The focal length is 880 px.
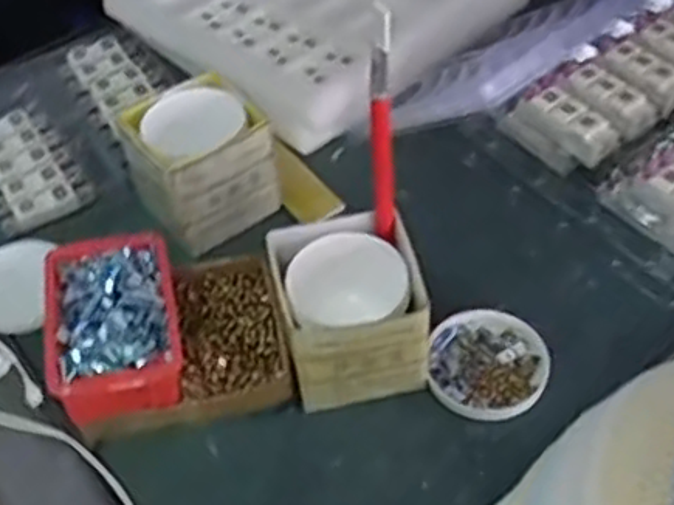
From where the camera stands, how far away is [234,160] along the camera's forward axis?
0.82m

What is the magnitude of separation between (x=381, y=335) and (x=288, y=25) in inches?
18.59

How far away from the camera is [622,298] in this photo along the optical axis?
80.9cm

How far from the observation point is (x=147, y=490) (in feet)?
2.25

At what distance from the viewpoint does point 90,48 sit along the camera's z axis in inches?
42.95

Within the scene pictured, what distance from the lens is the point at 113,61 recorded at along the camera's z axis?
3.515 ft

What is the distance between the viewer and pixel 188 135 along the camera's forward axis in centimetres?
80.6

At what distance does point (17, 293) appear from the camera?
0.83 m

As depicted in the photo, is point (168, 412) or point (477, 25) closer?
point (168, 412)

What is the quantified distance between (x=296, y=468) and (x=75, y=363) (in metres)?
0.20

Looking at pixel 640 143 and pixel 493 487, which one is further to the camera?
pixel 640 143

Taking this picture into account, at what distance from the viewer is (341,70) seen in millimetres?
937

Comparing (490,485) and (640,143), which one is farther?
(640,143)

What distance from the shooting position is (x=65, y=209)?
35.56 inches

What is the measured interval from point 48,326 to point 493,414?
1.190ft

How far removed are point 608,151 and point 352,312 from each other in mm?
303

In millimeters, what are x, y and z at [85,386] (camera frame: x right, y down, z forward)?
(-182, 97, 638)

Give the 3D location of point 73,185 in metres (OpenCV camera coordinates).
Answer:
(-0.276, -0.071, 0.920)

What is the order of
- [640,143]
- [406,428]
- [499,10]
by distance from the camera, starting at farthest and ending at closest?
1. [499,10]
2. [640,143]
3. [406,428]

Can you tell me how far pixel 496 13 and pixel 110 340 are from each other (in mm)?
710

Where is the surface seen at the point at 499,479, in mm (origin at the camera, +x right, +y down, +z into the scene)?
(127, 178, 695)

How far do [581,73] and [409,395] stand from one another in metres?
0.39

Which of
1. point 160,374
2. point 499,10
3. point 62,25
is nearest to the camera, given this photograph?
point 160,374
